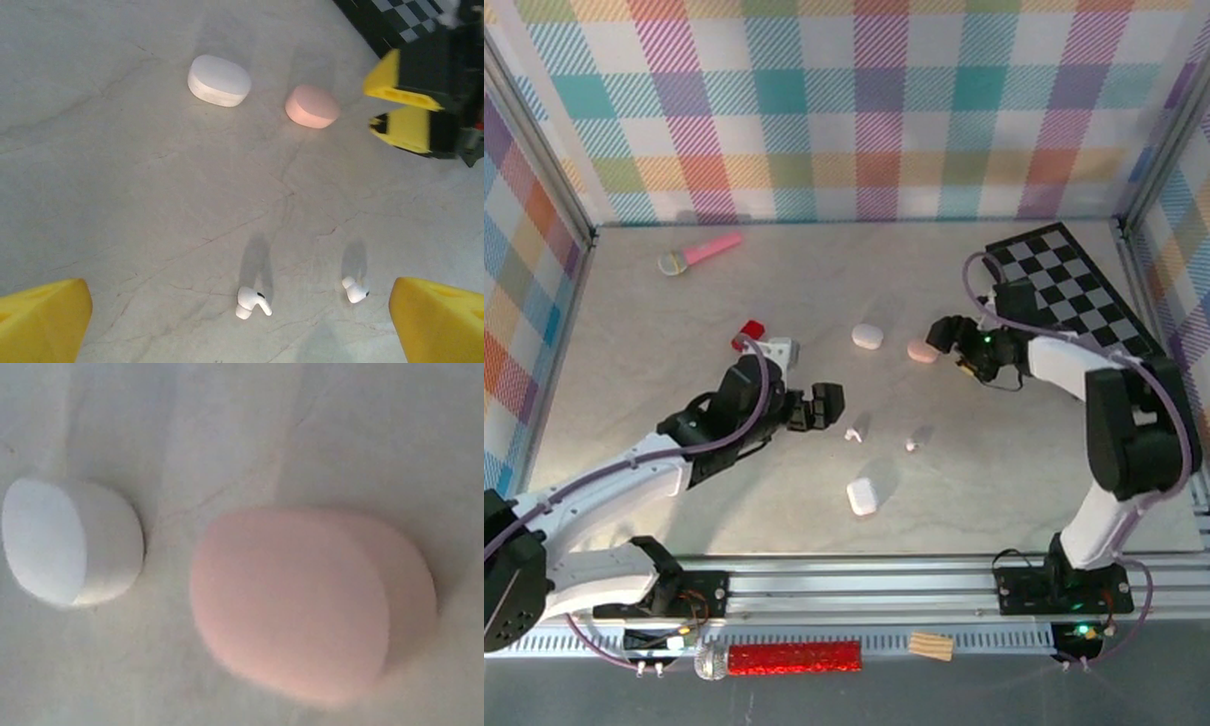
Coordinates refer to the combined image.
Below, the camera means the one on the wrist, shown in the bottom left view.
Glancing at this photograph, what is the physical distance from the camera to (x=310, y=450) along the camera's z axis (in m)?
0.15

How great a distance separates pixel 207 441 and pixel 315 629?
0.256ft

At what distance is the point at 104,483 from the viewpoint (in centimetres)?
22.4

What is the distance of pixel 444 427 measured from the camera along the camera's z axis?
0.13 meters

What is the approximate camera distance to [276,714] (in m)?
0.17

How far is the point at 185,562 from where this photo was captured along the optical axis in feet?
0.64

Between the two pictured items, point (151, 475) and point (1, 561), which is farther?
point (1, 561)

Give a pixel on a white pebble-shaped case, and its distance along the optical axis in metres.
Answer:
(72, 542), 0.194 metres

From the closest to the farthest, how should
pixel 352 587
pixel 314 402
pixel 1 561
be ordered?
pixel 352 587 → pixel 314 402 → pixel 1 561

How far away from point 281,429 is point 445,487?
0.05m

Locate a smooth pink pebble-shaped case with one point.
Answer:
[304, 601]

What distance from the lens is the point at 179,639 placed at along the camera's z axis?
201 millimetres

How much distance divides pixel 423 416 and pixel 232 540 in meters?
0.05

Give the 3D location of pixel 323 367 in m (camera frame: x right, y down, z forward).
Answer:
(0.020, -0.043, 0.149)

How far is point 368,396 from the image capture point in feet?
0.46

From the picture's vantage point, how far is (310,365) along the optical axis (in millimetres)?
152

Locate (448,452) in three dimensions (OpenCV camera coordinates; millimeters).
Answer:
(44, -20, 127)

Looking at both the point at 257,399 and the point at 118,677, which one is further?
the point at 118,677

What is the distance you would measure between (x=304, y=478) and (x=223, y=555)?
31 mm
